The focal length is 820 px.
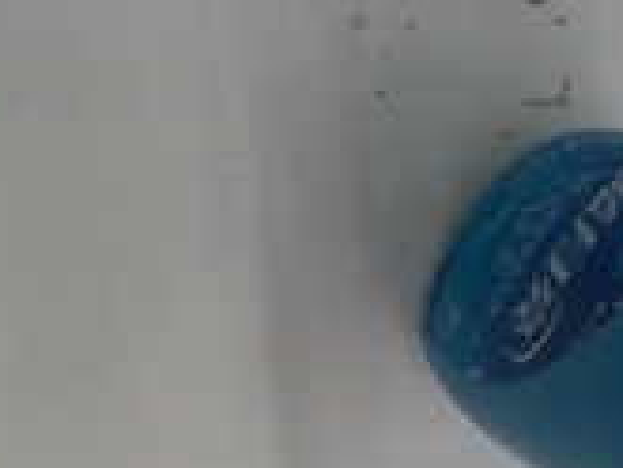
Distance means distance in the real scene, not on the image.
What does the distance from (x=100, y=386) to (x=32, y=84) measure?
0.096 meters

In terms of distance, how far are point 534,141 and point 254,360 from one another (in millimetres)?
111

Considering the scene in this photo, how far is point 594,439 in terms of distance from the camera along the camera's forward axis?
0.156 metres

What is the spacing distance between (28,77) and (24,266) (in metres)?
0.058

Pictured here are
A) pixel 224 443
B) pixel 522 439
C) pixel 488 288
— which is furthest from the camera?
pixel 224 443

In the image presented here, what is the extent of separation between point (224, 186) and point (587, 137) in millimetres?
107

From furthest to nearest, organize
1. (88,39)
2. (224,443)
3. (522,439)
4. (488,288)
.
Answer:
(224,443), (88,39), (488,288), (522,439)

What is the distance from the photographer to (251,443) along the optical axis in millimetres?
264

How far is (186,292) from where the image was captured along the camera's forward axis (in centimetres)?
25.6

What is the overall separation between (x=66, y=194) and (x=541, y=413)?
0.151m

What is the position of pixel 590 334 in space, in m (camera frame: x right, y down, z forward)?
(0.055, 0.020, 0.165)

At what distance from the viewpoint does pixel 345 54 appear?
0.250m

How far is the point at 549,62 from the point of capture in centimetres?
25.7

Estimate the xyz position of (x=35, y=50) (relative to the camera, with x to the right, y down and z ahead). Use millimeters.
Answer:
(-82, -55, 241)

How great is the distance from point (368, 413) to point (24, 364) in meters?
0.111

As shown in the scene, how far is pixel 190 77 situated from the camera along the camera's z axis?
0.809 ft

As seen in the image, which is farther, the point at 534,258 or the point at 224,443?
the point at 224,443

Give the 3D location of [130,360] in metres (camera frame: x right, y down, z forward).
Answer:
(-0.058, 0.040, 0.257)

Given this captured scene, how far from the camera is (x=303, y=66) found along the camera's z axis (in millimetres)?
250

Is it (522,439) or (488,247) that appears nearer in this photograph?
(522,439)

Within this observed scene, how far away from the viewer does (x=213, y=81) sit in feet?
0.812

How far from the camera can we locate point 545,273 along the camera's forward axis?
193mm
